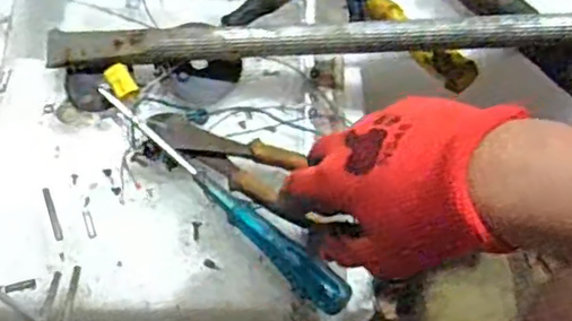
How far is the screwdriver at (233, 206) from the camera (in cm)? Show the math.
Opposite edges: (99, 92), (349, 299)
Physical size parallel to the image plane ~ 24.4 cm
Size in pixels = sqrt((349 - 99)**2 + (299 - 92)**2) = 325 px
Focal length ~ 700 px
Distance from the camera = focal length * physical size / size in pixels = 700 * 24.4 / 325 = 52.6 cm
